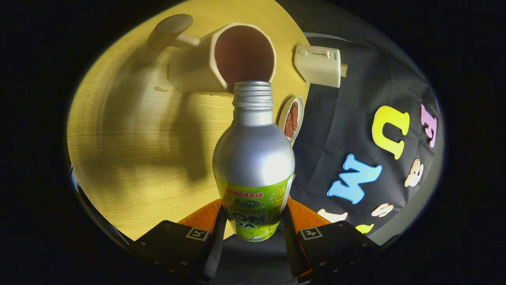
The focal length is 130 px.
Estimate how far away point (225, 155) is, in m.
0.08
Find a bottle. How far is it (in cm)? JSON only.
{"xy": [253, 158], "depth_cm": 7.5}
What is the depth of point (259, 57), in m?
0.13
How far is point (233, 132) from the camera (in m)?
0.08
